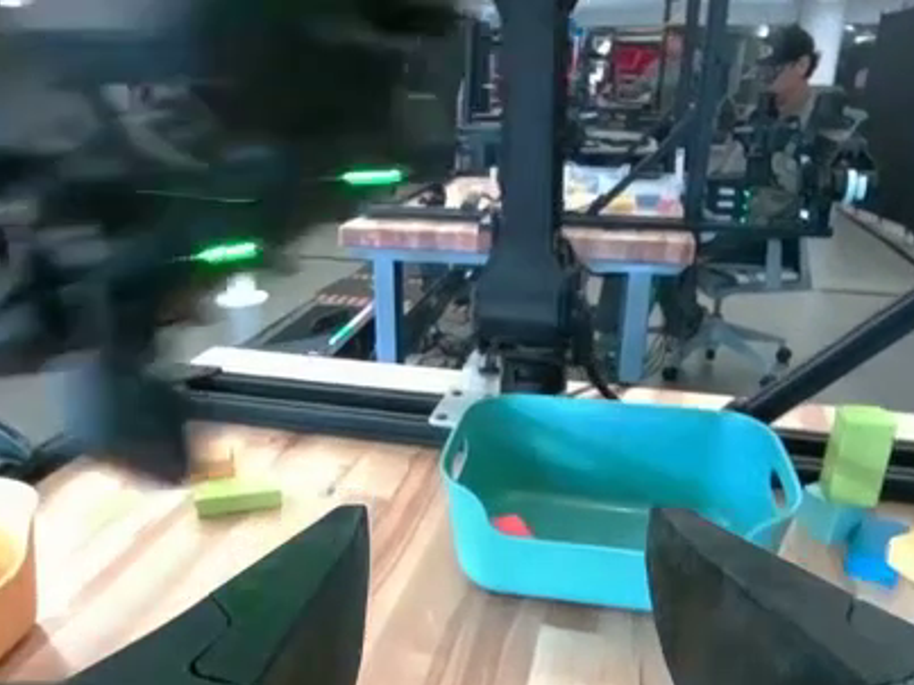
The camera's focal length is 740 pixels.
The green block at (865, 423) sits 47.2 cm from the camera.
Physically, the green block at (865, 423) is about 6.7 cm in length.
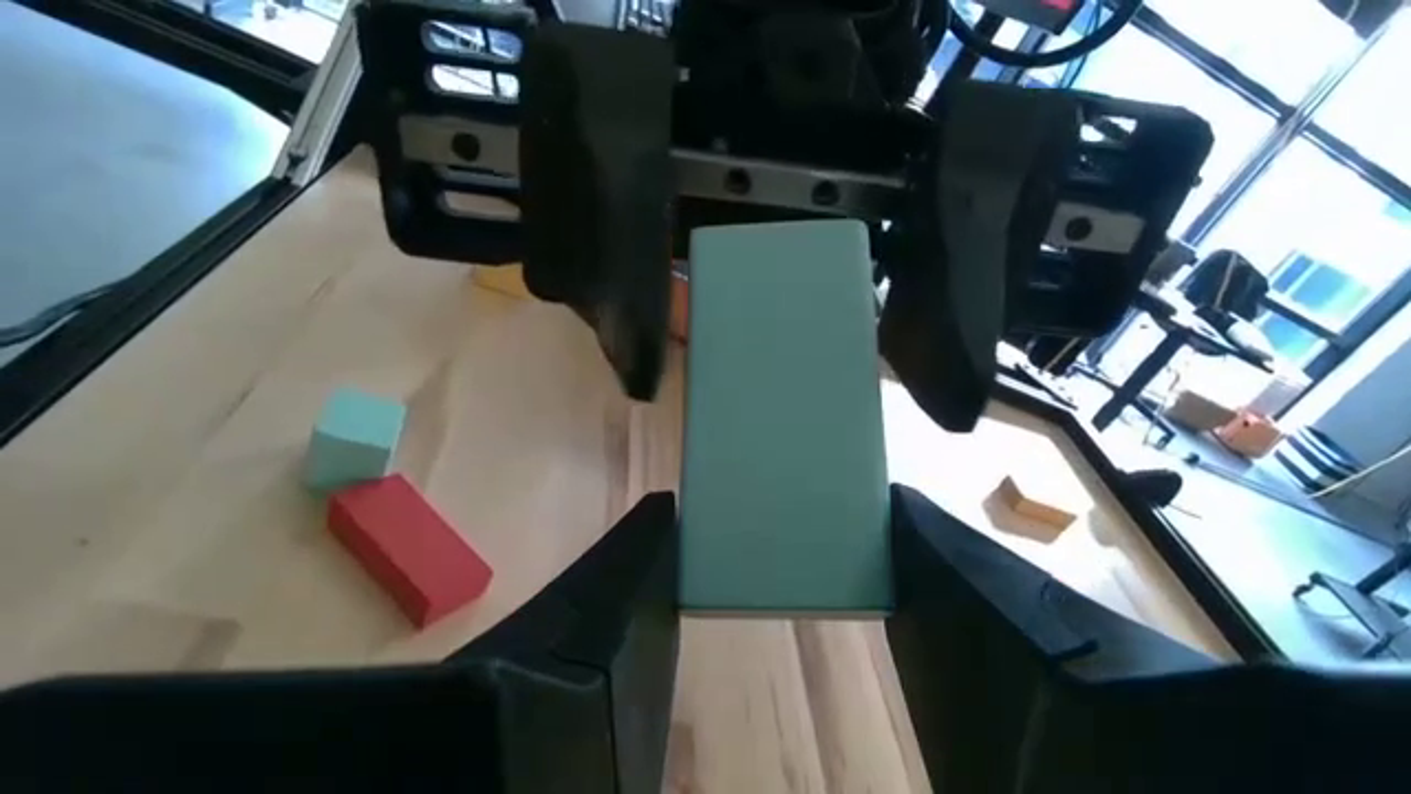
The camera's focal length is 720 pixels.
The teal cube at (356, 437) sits 27.6 cm from the camera.
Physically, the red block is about 6.3 cm in length.
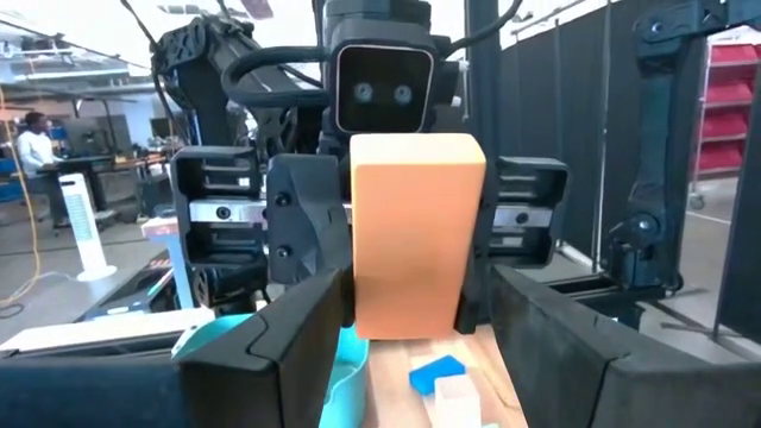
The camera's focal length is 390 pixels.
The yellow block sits 8.5 cm from the camera.
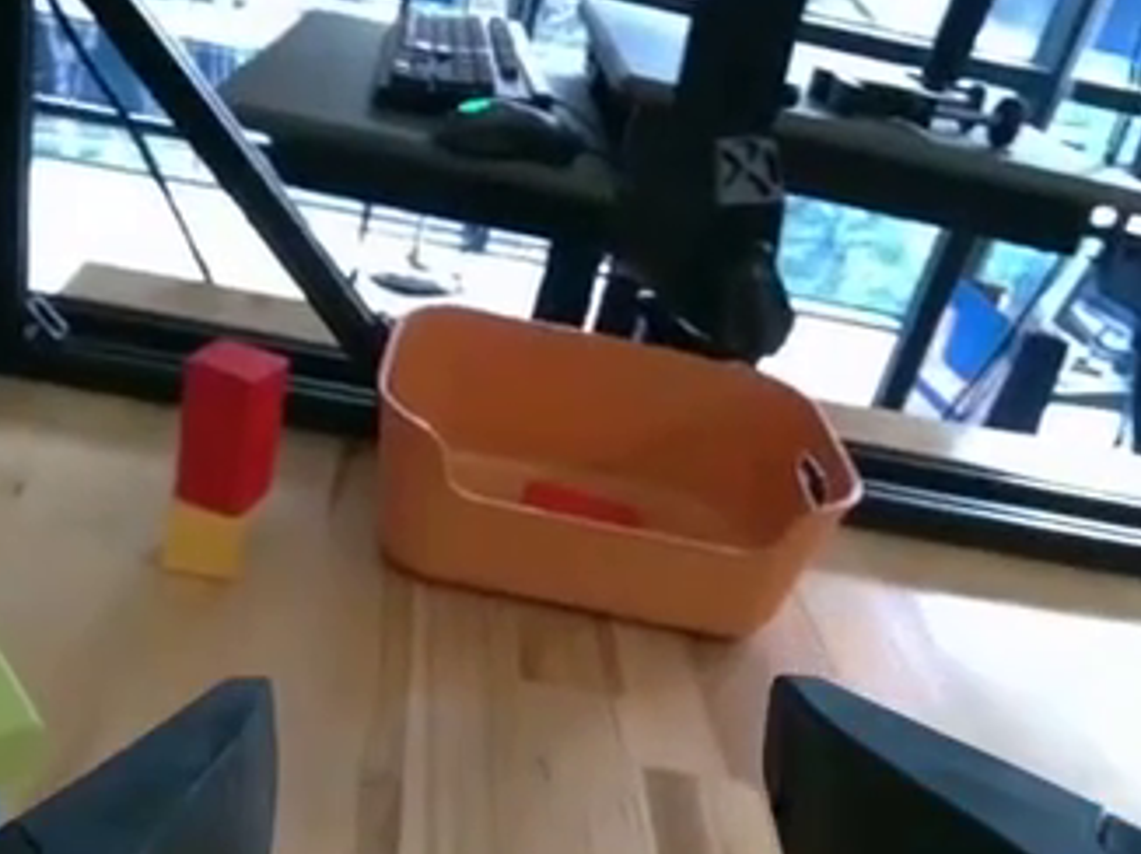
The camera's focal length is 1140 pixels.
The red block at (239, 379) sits 42.8 cm from the camera.
